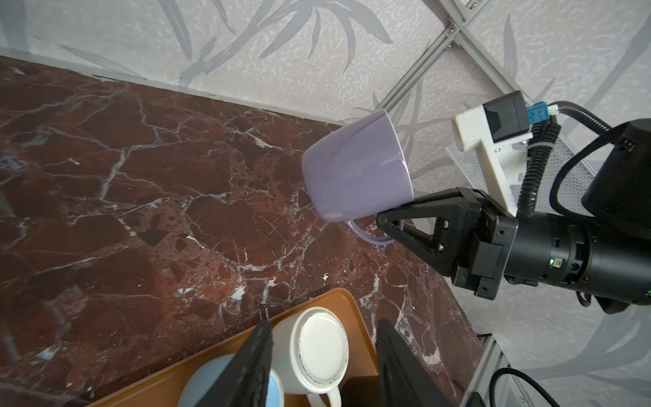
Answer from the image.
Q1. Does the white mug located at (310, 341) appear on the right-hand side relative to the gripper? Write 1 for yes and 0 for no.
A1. 0

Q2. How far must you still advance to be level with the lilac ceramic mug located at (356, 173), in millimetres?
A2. roughly 123 mm

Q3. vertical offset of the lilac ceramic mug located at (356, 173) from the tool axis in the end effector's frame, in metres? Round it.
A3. up 0.02 m

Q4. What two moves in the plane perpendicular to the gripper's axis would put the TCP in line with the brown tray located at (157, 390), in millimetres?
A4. left 167 mm, down 174 mm

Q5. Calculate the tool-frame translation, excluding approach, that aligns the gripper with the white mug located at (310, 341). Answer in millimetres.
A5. left 13 mm, down 160 mm

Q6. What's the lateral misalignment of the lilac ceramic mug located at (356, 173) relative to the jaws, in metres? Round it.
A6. right 0.03 m

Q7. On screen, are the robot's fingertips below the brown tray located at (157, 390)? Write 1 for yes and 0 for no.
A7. 0

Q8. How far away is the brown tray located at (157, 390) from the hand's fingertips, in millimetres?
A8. roughly 251 mm

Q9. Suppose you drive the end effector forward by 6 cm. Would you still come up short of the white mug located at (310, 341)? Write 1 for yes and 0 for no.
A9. 1

